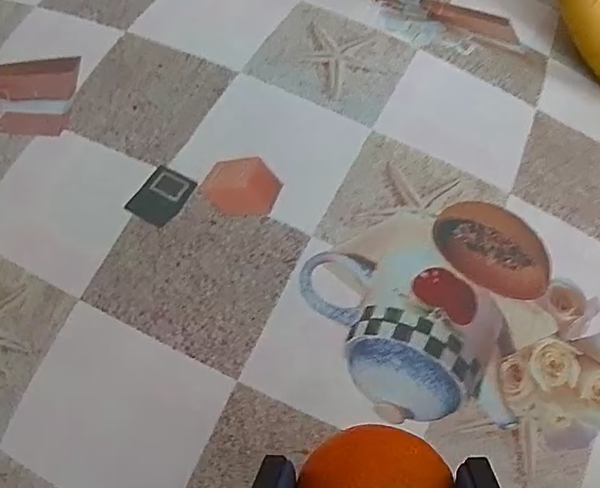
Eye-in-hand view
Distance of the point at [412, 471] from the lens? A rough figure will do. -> ~10 centimeters.
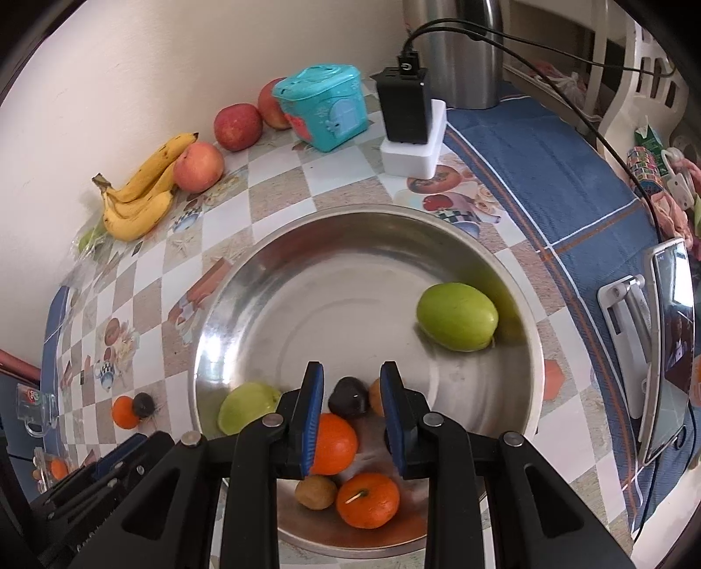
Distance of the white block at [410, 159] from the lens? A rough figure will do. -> ~21 centimeters.
